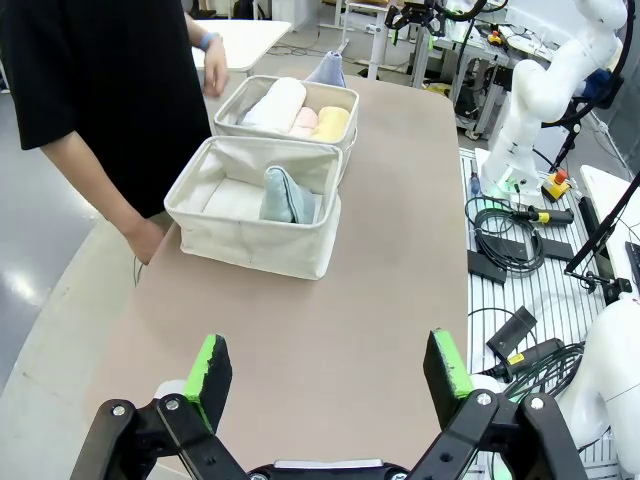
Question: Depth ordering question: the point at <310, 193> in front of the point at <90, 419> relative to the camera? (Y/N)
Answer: N

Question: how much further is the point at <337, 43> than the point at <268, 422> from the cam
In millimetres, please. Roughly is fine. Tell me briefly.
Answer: The point at <337, 43> sits 3163 mm further back.

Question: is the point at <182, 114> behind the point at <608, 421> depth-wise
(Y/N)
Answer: Y

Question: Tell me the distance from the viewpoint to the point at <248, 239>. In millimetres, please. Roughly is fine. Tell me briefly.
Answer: The camera is 583 mm from the point at <248, 239>.

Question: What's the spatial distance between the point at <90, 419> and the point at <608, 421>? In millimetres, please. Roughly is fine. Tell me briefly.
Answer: My estimate is 799 mm.

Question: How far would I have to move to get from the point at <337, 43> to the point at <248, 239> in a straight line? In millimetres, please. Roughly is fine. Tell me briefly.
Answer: roughly 3805 mm

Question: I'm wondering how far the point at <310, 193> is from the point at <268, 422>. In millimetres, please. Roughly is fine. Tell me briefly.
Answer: Somewhere around 447 mm.

